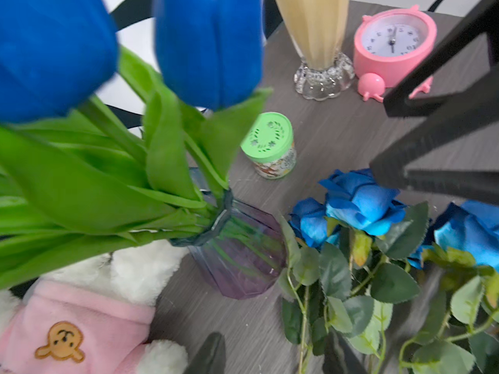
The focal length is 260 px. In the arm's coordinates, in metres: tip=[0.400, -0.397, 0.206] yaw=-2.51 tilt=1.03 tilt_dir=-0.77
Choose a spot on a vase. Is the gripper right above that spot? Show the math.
Vase: at (237, 252)
Where the gripper would land: (321, 357)
Gap right in the image ≈ -0.053 m
Gap up in the image ≈ 0.072 m
Image right, in the arm's axes = (cos(yaw), sin(yaw)) = (cos(-2.51), sin(-2.51)) = (-0.807, -0.590)
Image up, in the arm's axes = (-sin(yaw), cos(yaw)) = (0.590, -0.807)
Move = gap right · image right + gap up · image up = -0.053 · (-0.807, -0.590) + 0.072 · (0.590, -0.807) = (0.085, -0.027) m
New position = tip + move = (0.400, -0.397) + (0.085, -0.027) = (0.485, -0.424) m
Distance to move = √(0.085² + (-0.027)²) = 0.089 m
Lined up (within 0.02 m)? 0.089 ≥ 0.02, so no
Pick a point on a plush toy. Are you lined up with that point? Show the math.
Plush toy: at (71, 351)
Where the gripper would land: (321, 357)
Gap right in the image ≈ -0.219 m
Gap up in the image ≈ 0.005 m
Image right, in the arm's axes = (cos(yaw), sin(yaw)) = (cos(-2.51), sin(-2.51)) = (-0.807, -0.590)
Image up, in the arm's axes = (-sin(yaw), cos(yaw)) = (0.590, -0.807)
Move = gap right · image right + gap up · image up = -0.219 · (-0.807, -0.590) + 0.005 · (0.590, -0.807) = (0.180, 0.125) m
New position = tip + move = (0.400, -0.397) + (0.180, 0.125) = (0.580, -0.272) m
Distance to move = √(0.180² + 0.125²) = 0.219 m
Lined up (within 0.02 m)? 0.219 ≥ 0.02, so no
